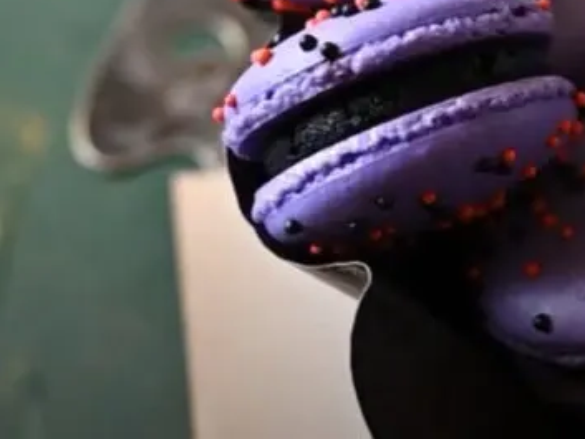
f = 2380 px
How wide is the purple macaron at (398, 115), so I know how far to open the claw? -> The purple macaron at (398, 115) has a width of 4.3 cm.
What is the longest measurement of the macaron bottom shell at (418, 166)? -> Taking its longest dimension, the macaron bottom shell at (418, 166) measures about 4.4 cm.
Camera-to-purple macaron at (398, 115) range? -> Seen from the camera, the purple macaron at (398, 115) lies at a depth of 31.1 cm.
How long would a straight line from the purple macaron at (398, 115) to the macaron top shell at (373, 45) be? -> The distance from the purple macaron at (398, 115) to the macaron top shell at (373, 45) is 1.0 cm.
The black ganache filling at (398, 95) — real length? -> Judging from the image, the black ganache filling at (398, 95) is about 3.9 cm long.
